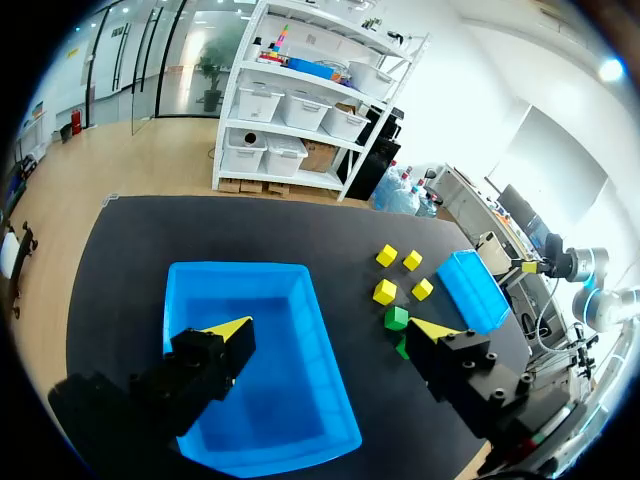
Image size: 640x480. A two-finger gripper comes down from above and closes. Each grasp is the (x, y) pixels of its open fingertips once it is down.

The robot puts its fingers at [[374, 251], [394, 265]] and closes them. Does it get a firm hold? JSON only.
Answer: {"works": true}

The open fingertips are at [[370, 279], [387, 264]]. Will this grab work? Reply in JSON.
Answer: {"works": false, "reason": "finger_hits_object"}

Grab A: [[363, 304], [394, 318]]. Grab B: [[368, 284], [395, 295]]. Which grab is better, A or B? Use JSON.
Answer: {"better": "B", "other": "misses"}

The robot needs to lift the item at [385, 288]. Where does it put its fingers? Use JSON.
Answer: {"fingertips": [[367, 285], [396, 300]]}

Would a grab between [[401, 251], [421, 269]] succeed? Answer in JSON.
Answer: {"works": true}

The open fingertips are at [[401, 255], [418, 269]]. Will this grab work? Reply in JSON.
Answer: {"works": true}

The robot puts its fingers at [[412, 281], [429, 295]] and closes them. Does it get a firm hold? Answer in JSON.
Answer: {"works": true}

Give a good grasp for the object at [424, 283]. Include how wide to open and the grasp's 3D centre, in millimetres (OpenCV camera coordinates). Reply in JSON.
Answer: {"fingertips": [[409, 280], [430, 301]], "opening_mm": 68, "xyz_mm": [193, 100, 415]}

